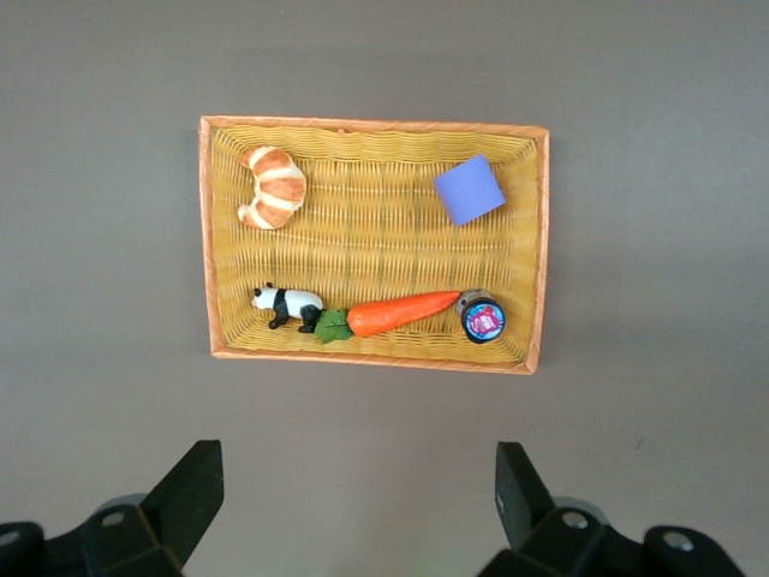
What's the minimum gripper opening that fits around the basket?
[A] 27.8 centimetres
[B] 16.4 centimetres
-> A
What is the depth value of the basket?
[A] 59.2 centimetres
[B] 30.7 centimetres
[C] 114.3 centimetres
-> A
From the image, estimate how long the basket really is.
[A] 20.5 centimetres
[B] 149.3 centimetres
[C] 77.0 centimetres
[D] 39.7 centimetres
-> D
